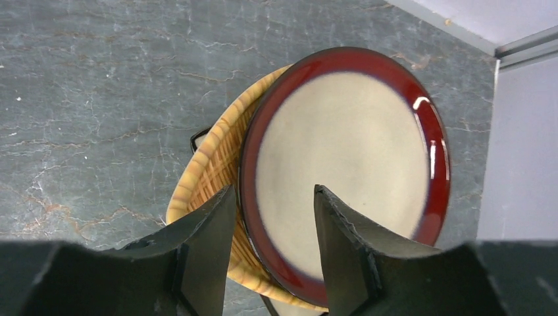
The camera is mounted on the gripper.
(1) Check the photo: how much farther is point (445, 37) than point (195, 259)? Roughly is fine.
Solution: 12 inches
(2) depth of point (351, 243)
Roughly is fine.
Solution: 3 inches
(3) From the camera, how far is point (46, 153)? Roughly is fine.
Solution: 9 inches
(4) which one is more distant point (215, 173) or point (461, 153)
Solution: point (461, 153)
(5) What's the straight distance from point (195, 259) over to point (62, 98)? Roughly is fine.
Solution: 9 inches
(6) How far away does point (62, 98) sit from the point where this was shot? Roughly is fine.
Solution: 9 inches
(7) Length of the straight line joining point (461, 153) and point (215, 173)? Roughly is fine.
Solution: 14 inches
